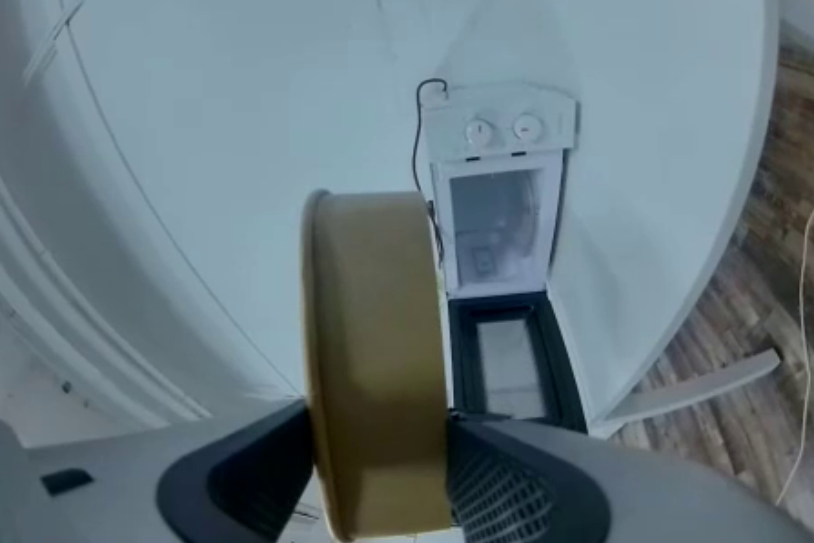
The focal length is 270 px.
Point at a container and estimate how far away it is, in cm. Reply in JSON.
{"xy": [377, 354], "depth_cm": 9.9}
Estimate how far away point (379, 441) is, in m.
0.096
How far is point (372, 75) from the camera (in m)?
0.701
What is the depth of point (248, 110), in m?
0.803
